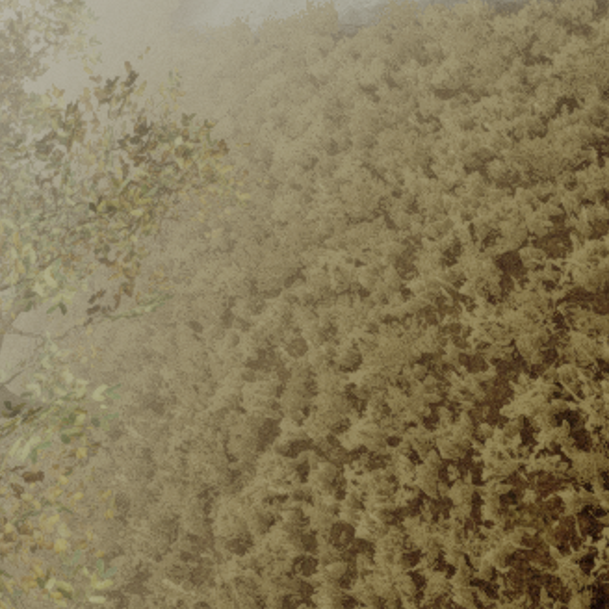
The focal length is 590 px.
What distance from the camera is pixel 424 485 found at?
22.4 feet

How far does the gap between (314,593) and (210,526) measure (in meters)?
1.83

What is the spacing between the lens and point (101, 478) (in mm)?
9551

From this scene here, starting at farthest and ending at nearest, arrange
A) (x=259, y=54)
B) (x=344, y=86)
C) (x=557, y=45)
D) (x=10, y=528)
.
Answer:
(x=259, y=54) > (x=344, y=86) > (x=557, y=45) > (x=10, y=528)

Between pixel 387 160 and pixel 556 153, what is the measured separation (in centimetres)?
232

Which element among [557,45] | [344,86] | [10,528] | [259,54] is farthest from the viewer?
[259,54]

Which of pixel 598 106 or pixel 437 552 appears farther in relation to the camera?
pixel 598 106

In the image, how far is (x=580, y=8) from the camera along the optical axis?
8.47 metres

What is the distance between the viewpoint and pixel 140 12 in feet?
67.7

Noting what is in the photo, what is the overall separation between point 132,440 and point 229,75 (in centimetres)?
901

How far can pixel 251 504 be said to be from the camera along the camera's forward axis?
7.76 m

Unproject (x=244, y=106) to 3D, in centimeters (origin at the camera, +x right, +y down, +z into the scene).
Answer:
(-130, -423, 1206)

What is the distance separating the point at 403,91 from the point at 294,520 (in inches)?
262

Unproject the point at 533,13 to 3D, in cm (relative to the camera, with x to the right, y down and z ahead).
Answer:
(345, -446, 895)

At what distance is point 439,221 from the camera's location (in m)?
8.12

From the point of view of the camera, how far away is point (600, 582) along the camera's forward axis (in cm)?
585

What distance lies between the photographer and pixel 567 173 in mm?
7492

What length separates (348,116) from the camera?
34.3 ft

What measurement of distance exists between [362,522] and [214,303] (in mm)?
4270

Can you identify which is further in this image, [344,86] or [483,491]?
[344,86]

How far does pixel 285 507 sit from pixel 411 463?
1.63 m

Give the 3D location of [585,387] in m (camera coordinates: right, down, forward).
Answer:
(2.48, 0.66, 6.01)

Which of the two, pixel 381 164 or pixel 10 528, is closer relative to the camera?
pixel 10 528
